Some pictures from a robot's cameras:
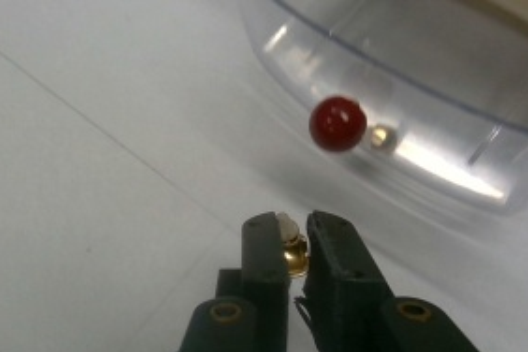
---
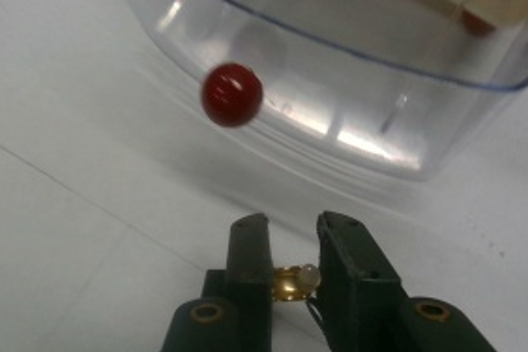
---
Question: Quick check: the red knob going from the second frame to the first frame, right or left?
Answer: Right.

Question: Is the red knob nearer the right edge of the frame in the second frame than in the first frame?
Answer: No.

